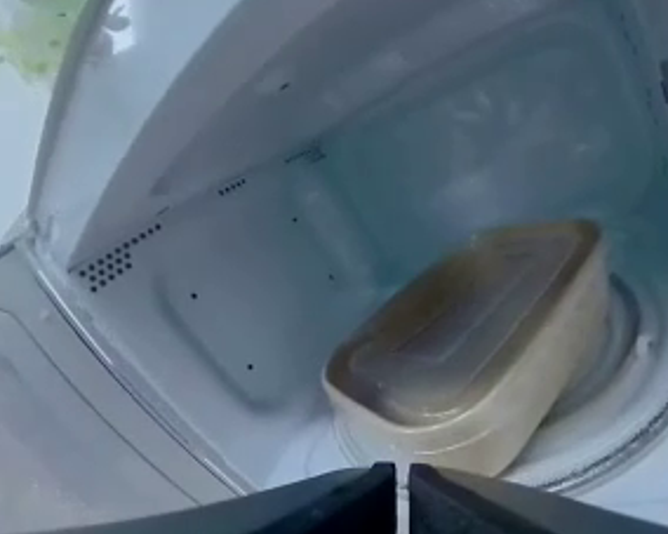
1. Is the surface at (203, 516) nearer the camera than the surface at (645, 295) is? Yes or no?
yes
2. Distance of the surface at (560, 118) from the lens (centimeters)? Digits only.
23.6
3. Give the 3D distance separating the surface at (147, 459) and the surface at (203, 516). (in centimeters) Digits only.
14.7
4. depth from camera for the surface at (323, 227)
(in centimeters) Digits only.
36.4
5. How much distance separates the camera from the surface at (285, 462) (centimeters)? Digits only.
23.2
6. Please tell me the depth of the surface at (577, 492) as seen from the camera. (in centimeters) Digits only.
10.7
